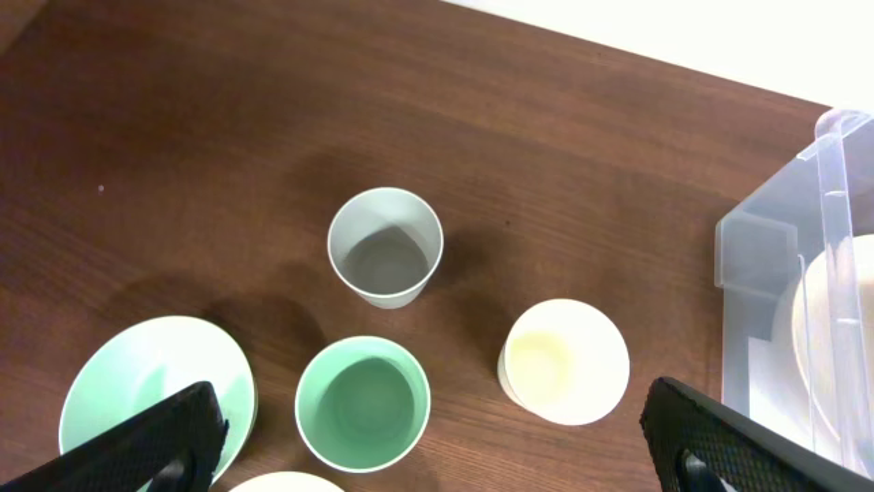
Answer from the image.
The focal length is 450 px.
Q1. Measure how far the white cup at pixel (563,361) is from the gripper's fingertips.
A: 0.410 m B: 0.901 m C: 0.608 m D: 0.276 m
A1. D

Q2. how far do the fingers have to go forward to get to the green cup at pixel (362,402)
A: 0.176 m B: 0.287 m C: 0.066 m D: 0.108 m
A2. A

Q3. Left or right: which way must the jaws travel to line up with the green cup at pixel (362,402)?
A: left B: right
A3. A

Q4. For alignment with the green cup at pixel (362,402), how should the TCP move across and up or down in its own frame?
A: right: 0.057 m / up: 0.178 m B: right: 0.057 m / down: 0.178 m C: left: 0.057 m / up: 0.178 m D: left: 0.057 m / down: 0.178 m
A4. D

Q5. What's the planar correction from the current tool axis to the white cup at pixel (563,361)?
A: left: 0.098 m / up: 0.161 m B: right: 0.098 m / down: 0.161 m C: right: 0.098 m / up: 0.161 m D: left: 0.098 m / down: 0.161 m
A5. B

